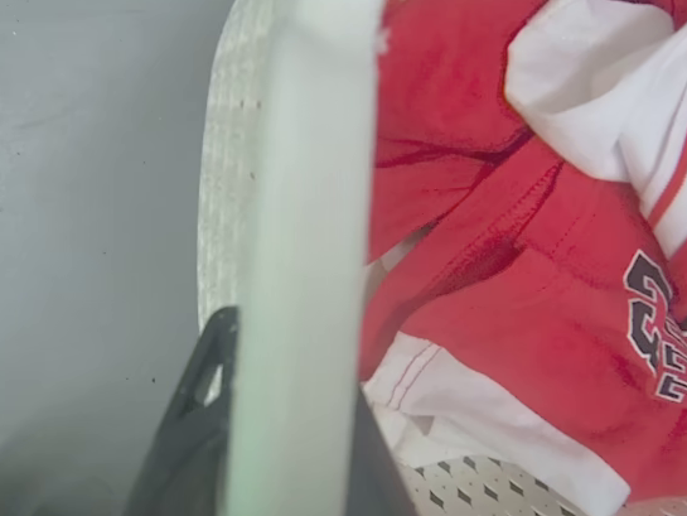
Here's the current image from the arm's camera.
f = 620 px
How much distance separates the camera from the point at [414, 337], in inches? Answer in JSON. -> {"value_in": 9.3}
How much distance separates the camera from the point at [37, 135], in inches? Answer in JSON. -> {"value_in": 14.4}
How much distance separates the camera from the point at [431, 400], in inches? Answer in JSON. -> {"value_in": 9.4}
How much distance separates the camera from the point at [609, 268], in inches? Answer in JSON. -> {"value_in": 9.3}
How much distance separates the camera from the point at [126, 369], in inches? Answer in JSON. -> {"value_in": 16.8}
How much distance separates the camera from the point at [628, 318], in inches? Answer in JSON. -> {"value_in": 9.2}
